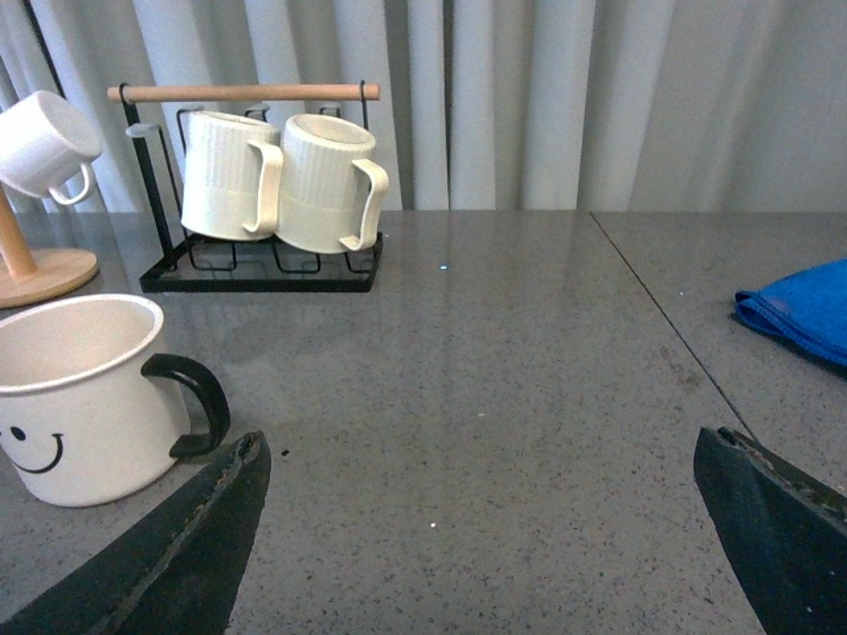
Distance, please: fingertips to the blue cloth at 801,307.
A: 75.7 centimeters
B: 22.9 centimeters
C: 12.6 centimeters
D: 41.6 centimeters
D
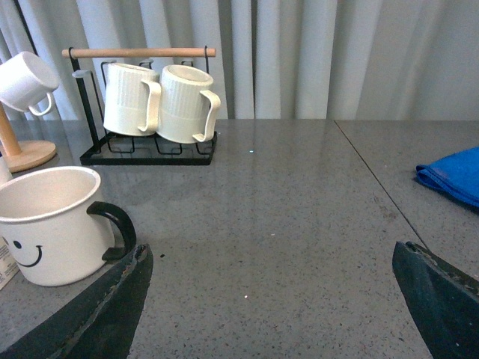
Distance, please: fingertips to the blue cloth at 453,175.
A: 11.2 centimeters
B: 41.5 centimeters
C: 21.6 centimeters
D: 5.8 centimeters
B
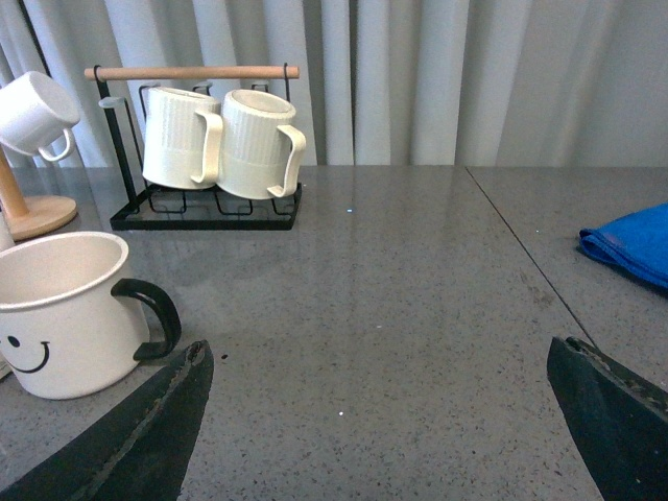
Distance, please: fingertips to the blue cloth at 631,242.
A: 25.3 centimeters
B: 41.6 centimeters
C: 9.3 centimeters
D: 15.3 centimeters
B
